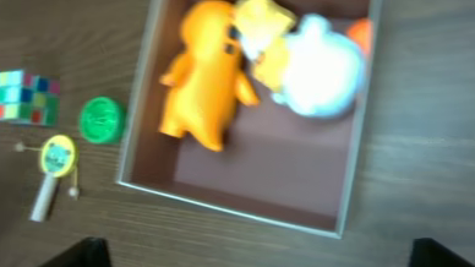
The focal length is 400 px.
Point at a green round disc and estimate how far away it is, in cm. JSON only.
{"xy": [102, 118], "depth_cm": 43.9}
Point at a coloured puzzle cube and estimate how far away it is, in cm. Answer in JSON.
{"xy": [20, 93], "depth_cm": 44.1}
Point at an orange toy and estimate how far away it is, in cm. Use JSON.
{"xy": [205, 78], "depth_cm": 36.0}
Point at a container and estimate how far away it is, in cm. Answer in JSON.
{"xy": [276, 180], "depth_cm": 38.4}
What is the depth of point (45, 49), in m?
0.512
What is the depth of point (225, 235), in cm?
39.4
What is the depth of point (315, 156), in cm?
37.4
